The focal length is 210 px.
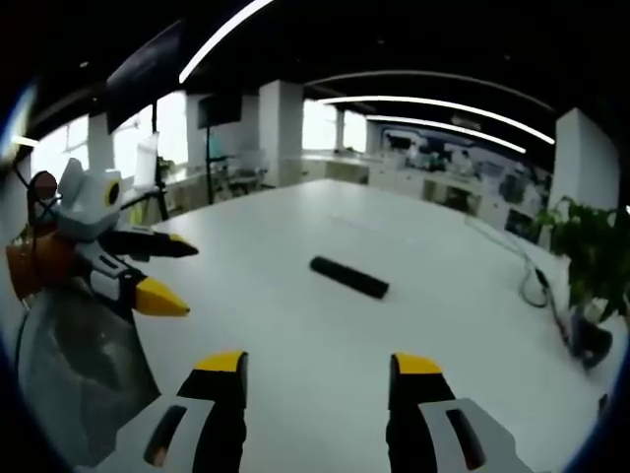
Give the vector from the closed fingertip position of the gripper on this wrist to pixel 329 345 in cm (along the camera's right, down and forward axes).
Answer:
(0.4, 6.2, 11.7)

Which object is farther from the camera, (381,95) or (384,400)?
(381,95)

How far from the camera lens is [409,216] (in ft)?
2.329

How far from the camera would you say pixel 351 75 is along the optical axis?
277.9 centimetres

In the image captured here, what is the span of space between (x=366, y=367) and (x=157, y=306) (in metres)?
0.230

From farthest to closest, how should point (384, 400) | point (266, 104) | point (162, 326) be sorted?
point (266, 104), point (162, 326), point (384, 400)

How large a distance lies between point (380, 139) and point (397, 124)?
59.1cm

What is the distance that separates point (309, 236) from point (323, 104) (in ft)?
15.742

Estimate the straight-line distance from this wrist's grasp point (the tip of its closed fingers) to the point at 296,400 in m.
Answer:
0.116

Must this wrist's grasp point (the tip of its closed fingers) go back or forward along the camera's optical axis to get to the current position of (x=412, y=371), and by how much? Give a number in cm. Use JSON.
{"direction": "back", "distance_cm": 4.6}

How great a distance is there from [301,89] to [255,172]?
2.111 meters

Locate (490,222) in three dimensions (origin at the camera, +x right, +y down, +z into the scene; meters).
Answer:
(2.176, -0.377, 1.918)

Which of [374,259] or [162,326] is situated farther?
[374,259]

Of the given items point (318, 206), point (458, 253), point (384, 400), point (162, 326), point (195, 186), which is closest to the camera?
point (384, 400)

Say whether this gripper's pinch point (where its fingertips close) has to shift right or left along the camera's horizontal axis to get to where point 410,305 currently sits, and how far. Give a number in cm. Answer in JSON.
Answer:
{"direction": "right", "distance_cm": 14.3}

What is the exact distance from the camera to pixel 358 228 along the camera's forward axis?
576 millimetres

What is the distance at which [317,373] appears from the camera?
0.682 ft

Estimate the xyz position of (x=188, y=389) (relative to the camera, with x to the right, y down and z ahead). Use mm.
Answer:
(-55, 58, 61)

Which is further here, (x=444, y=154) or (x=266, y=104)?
(x=444, y=154)

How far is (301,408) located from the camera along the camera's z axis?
169mm

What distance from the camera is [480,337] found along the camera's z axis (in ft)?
0.770

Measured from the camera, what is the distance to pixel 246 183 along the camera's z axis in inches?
109.53

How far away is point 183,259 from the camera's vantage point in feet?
1.318

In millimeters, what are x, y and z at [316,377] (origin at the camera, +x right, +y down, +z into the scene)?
(-1, 141, 204)

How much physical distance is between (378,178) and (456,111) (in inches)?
115.68

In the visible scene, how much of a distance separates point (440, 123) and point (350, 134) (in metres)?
2.262

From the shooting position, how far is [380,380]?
199 mm
